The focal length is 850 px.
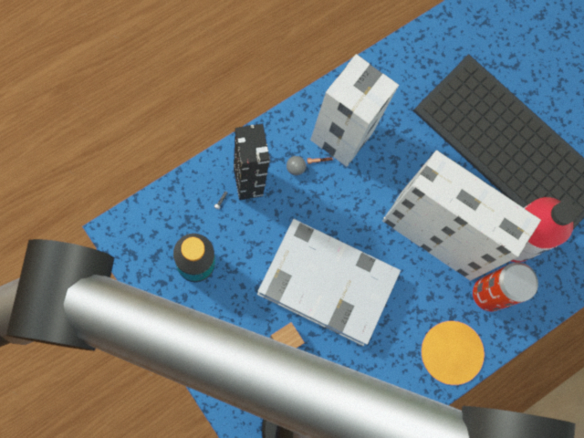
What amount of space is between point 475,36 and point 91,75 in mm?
1047

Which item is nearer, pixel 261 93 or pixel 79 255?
pixel 79 255

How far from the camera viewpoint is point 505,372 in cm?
197.7

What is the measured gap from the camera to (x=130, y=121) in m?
2.034

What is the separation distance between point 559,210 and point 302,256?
35.9 centimetres

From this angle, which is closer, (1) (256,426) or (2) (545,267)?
(1) (256,426)

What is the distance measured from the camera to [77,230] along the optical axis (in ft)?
6.459

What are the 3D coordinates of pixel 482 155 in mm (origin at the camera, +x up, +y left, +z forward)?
(97, -290, 1295)

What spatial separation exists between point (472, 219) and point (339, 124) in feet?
0.745

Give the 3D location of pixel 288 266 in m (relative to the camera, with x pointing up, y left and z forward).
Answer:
(-0.069, 0.005, 1.216)

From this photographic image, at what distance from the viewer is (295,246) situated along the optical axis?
4.014ft

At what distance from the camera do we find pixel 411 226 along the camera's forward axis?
1214 millimetres

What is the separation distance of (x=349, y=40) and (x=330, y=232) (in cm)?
97.9

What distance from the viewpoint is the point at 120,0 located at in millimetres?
2099

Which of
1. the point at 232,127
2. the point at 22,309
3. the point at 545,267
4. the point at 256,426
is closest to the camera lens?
the point at 22,309

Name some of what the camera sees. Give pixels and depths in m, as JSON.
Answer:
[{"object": "keyboard", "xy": [509, 140], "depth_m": 1.307}, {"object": "ball", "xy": [296, 165], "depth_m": 1.255}, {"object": "coaster", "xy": [453, 352], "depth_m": 1.240}, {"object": "box", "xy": [461, 218], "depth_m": 1.067}]

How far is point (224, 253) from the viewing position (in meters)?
1.249

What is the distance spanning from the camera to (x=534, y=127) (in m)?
1.311
